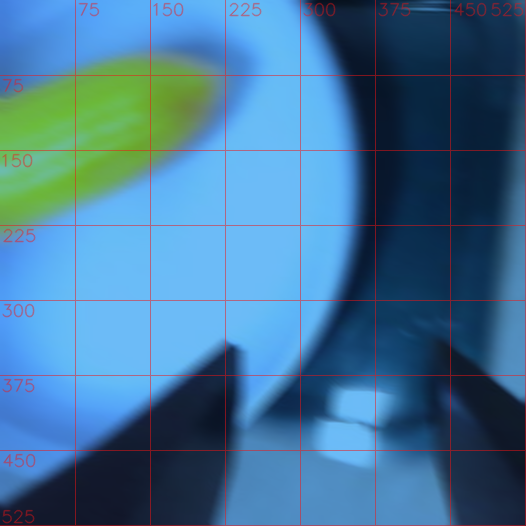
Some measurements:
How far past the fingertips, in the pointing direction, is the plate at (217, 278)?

11.4 cm

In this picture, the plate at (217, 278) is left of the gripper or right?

left

